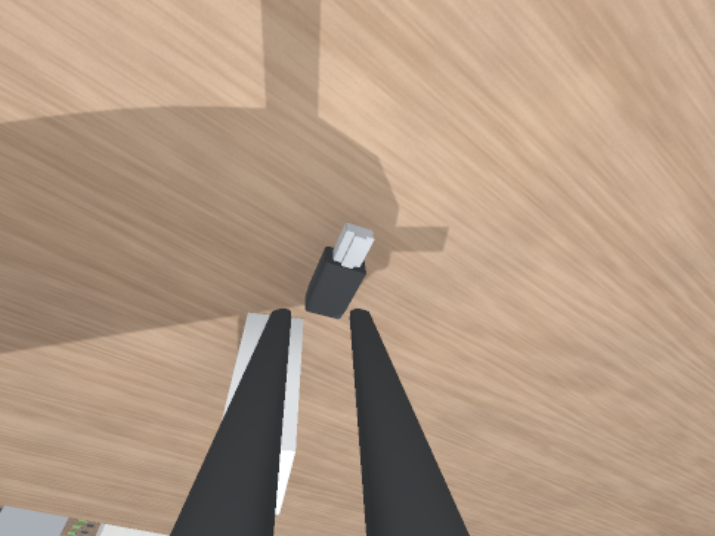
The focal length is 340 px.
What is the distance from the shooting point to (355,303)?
0.167 meters

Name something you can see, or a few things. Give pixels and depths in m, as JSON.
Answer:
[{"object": "plug", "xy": [339, 273], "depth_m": 0.138}]

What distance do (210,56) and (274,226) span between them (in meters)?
0.062

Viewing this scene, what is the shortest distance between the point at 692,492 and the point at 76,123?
0.533 meters

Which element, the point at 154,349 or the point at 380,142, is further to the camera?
the point at 154,349

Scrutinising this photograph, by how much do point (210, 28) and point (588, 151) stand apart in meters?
0.132

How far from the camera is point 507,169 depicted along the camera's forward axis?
0.131 meters

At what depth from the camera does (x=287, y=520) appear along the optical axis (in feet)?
1.174

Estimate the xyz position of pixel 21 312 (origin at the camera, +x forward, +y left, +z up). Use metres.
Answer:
(0.152, 0.170, -0.022)

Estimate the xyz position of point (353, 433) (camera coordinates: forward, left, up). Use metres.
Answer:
(0.248, 0.006, -0.119)

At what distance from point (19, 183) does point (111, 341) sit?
0.092m

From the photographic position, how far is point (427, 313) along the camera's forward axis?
17.5cm

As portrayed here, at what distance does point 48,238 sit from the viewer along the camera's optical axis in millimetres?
129

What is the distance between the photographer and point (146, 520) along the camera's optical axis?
341 millimetres

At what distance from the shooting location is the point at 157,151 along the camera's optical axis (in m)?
0.112

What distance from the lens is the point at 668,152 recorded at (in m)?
0.133
